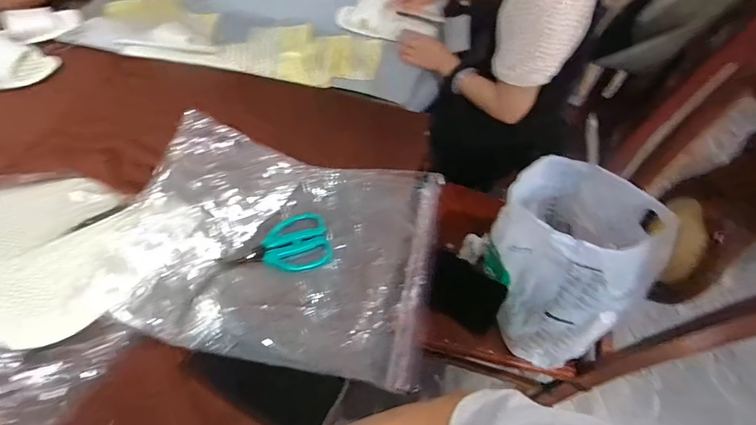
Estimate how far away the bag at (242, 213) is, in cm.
50.2
